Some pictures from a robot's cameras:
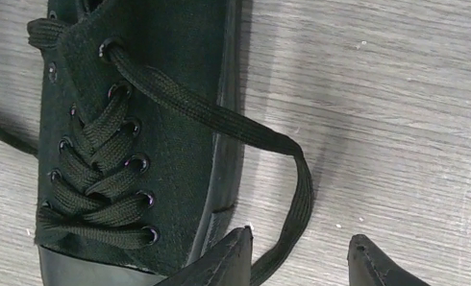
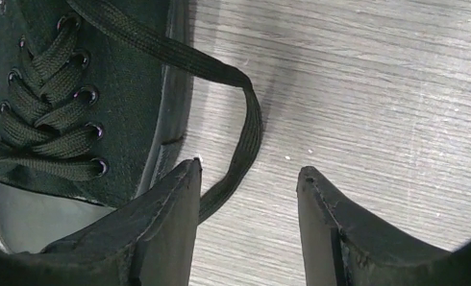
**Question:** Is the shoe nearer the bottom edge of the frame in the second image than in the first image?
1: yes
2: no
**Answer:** 2

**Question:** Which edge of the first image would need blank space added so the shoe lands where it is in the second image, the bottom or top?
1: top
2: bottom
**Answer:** 2

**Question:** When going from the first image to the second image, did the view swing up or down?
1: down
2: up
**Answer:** 1

